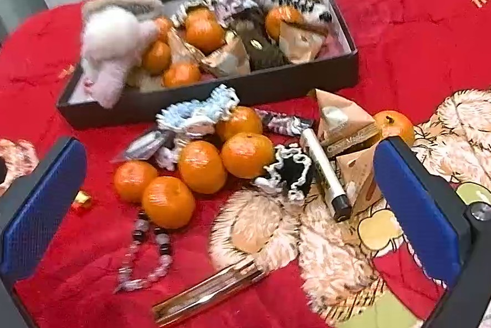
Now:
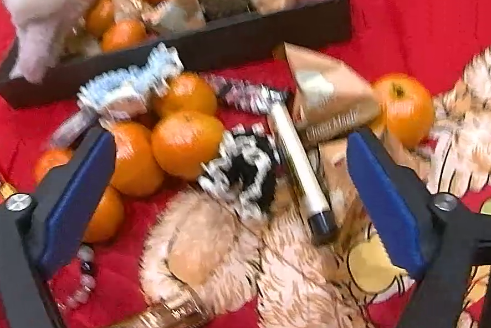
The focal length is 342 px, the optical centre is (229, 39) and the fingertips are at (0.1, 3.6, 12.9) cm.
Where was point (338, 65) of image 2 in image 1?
[351, 102]
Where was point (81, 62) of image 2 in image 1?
[144, 93]
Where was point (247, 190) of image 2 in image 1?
[296, 181]
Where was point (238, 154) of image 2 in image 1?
[289, 158]
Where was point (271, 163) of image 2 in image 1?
[310, 164]
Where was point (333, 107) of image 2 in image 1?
[347, 131]
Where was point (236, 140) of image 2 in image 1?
[288, 149]
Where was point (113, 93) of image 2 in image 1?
[189, 119]
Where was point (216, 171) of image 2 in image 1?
[273, 171]
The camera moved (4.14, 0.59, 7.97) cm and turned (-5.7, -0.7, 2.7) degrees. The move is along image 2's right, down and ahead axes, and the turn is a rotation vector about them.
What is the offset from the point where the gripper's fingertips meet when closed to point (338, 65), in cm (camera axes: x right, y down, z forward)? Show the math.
Match in image 1: (351, 102)
Lens distortion: too large to triangulate
Depth by eye: about 16.3 cm
Right of the camera: about 5.4 cm
Down from the camera: about 1.3 cm
Offset = (right, down, depth) - fingertips = (5.4, 1.3, 16.3) - (0.1, 3.6, 12.9) = (5.3, -2.3, 3.4) cm
Between the fingers? no
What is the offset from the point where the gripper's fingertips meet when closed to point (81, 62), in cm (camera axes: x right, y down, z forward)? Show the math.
Match in image 1: (144, 93)
Lens distortion: too large to triangulate
Depth by eye: about 23.4 cm
Right of the camera: about -10.9 cm
Down from the camera: about 1.7 cm
Offset = (right, down, depth) - fingertips = (-10.9, 1.7, 23.4) - (0.1, 3.6, 12.9) = (-11.0, -1.9, 10.5) cm
Between the fingers? no
